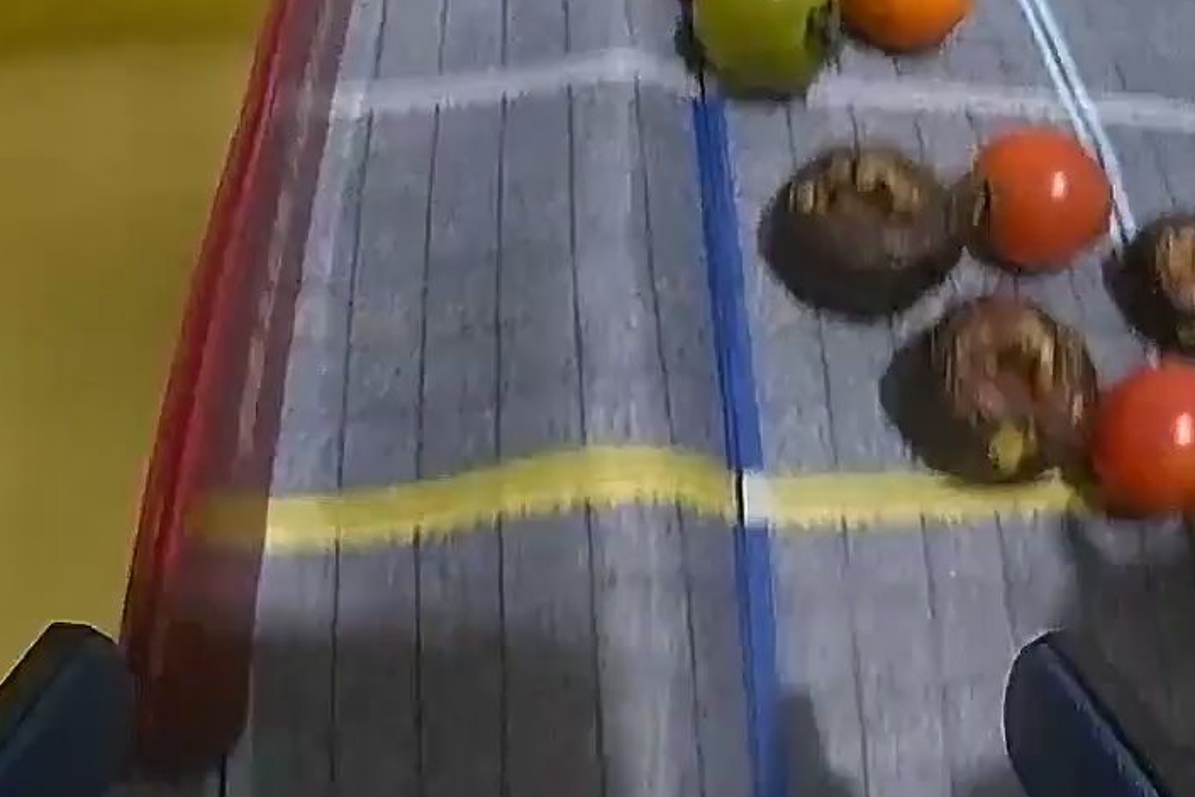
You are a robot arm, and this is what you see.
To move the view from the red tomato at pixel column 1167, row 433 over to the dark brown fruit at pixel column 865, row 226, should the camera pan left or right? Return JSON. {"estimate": "left"}
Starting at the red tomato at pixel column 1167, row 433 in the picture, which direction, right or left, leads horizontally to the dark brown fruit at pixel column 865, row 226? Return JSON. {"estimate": "left"}
